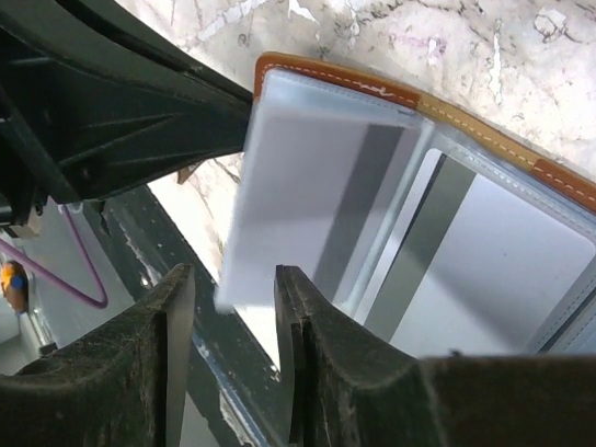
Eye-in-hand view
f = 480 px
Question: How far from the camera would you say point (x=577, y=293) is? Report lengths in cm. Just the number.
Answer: 13.6

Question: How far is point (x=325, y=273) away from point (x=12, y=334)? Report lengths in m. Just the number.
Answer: 2.402

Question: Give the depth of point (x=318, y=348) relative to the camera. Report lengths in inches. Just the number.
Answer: 3.2

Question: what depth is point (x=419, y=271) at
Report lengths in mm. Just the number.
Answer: 172

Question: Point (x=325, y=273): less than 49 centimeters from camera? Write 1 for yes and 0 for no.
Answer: 1

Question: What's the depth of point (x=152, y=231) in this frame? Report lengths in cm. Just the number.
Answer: 35.8

